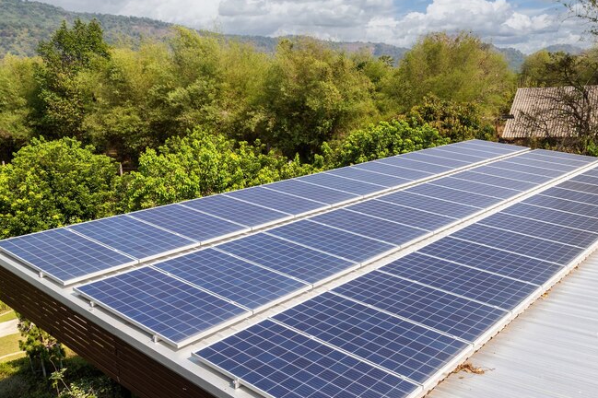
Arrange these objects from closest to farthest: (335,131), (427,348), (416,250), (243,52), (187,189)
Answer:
(427,348) < (416,250) < (187,189) < (335,131) < (243,52)

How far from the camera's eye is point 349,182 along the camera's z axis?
55.2 feet

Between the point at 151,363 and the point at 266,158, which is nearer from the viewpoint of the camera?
the point at 151,363

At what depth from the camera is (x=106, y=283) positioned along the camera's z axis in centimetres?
970

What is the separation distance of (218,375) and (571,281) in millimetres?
7738

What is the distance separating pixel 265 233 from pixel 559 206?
353 inches

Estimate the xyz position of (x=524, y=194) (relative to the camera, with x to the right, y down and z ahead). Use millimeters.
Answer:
(7383, -141, 15189)

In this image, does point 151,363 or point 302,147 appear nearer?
point 151,363

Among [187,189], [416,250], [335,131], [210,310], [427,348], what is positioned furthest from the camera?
[335,131]

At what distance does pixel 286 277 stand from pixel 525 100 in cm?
4294

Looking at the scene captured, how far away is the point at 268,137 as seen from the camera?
45.9 m

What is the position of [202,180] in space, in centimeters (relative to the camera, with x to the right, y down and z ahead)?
(-486, -94, 2501)

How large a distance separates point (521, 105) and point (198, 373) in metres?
45.1

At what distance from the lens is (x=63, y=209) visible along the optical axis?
94.6 ft

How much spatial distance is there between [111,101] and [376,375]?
52.0 metres

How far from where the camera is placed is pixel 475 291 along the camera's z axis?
882 centimetres

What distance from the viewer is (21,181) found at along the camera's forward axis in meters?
28.9

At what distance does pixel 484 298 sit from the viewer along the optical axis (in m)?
8.58

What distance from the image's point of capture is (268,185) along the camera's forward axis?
16784 millimetres

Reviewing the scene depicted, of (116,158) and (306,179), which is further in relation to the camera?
(116,158)

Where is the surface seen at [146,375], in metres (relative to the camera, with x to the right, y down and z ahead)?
(-2.52, 2.95, 8.18)

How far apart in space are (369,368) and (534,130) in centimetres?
3386

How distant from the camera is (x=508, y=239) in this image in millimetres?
11406
